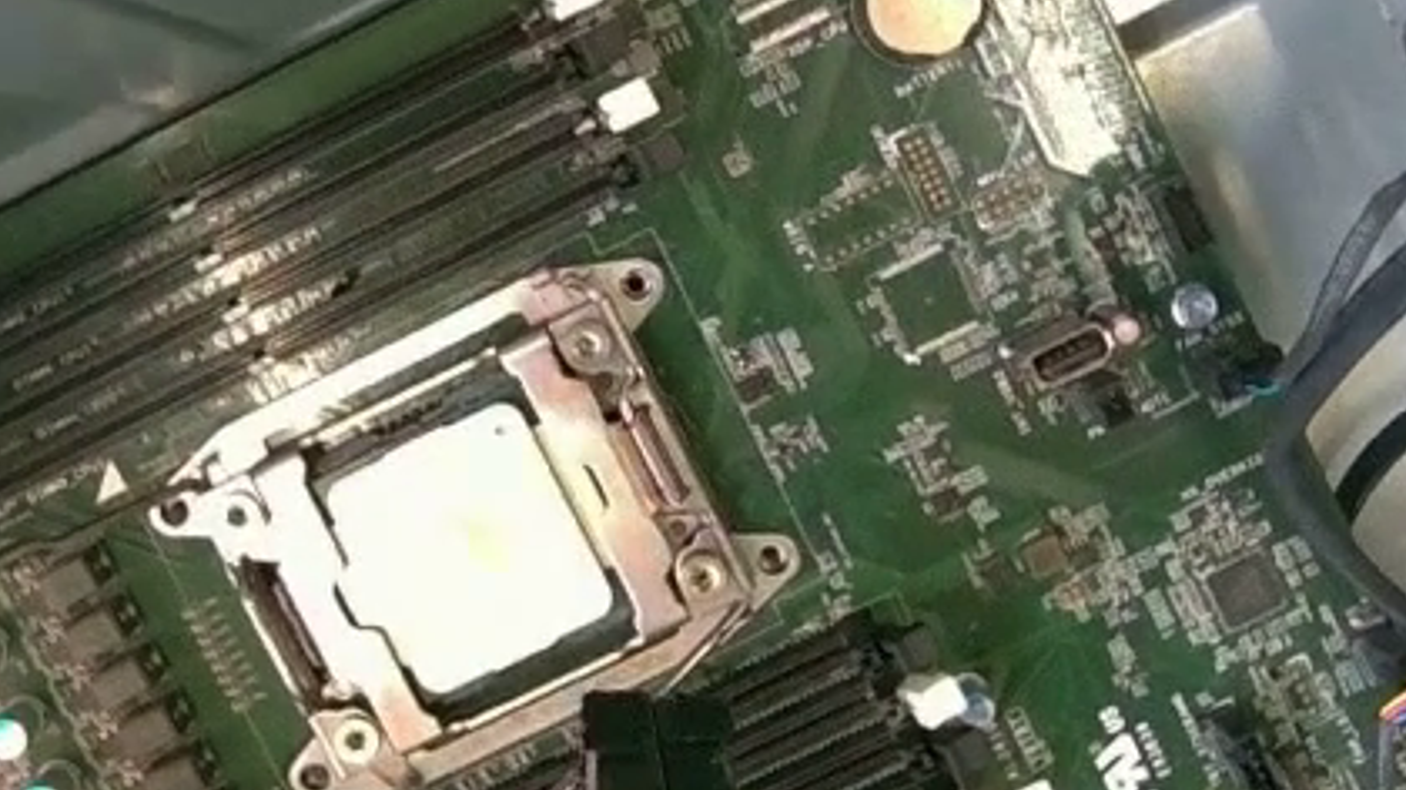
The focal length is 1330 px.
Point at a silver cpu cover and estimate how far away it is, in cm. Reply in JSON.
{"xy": [466, 533], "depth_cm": 23.4}
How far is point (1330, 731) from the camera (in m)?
0.242
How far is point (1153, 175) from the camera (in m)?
0.236
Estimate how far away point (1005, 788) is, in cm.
24.4
